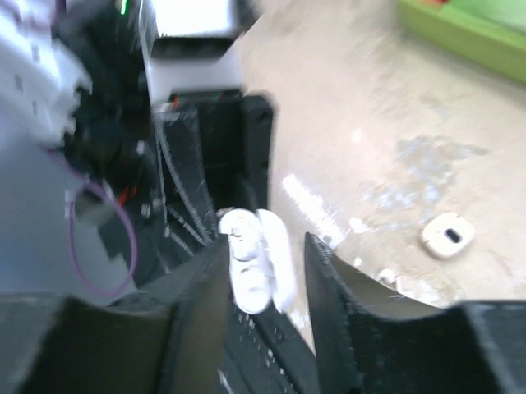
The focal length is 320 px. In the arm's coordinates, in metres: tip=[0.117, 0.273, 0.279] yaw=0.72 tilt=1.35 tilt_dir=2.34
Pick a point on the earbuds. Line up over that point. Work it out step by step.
Earbuds: at (246, 275)
Spot straight below the gripper: (285, 269)
Error right in the picture ≈ -0.024 m
Error up in the picture ≈ -0.002 m
Picture right, in the arm's axes = (cos(yaw), sin(yaw)) = (cos(0.72), sin(0.72)) = (0.752, 0.659)
Picture up, in the arm's axes = (-sin(yaw), cos(yaw)) = (-0.659, 0.752)
Move = error right * picture right + error up * picture up = -0.024 * (0.752, 0.659) + (-0.002) * (-0.659, 0.752) = (-0.017, -0.017) m
Goal = tip + move = (0.117, 0.273) + (-0.017, -0.017) = (0.100, 0.256) m
Distance to move = sqrt((-0.017)^2 + (-0.017)^2) = 0.024 m
Lined up before moving (within 0.02 m)? 0.024 >= 0.02, so no
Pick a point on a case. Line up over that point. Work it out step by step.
Case: at (261, 263)
Spot straight below the gripper: (285, 269)
Error right in the picture ≈ -0.015 m
Error up in the picture ≈ 0.006 m
Picture right, in the arm's axes = (cos(yaw), sin(yaw)) = (cos(0.72), sin(0.72)) = (0.752, 0.659)
Picture up, in the arm's axes = (-sin(yaw), cos(yaw)) = (-0.659, 0.752)
Move = error right * picture right + error up * picture up = -0.015 * (0.752, 0.659) + 0.006 * (-0.659, 0.752) = (-0.015, -0.005) m
Goal = tip + move = (0.117, 0.273) + (-0.015, -0.005) = (0.102, 0.268) m
Distance to move = sqrt((-0.015)^2 + (-0.005)^2) = 0.016 m
Lined up before moving (within 0.02 m)? 0.016 < 0.02, so yes
